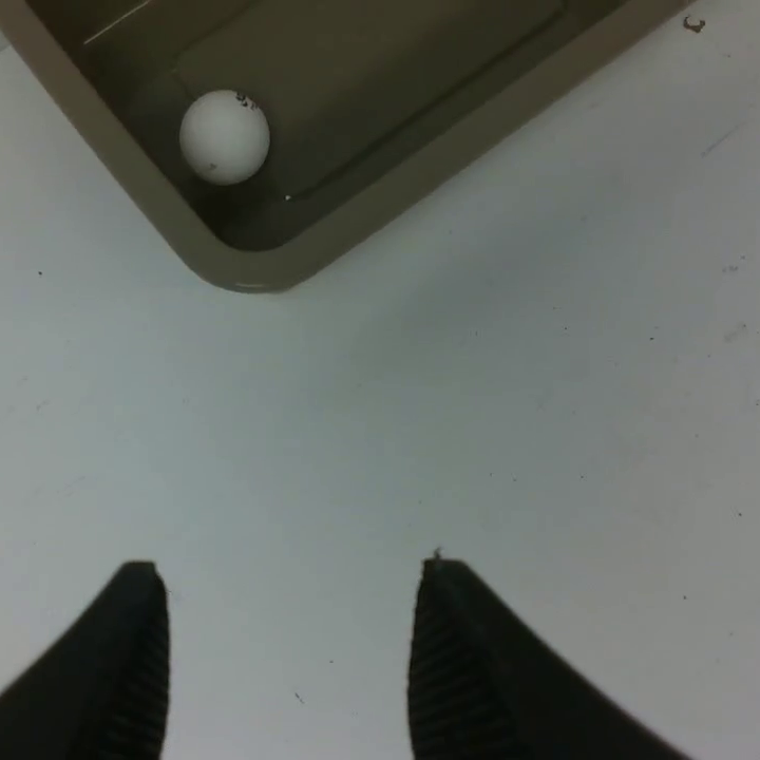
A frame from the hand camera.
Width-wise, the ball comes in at 4 cm.
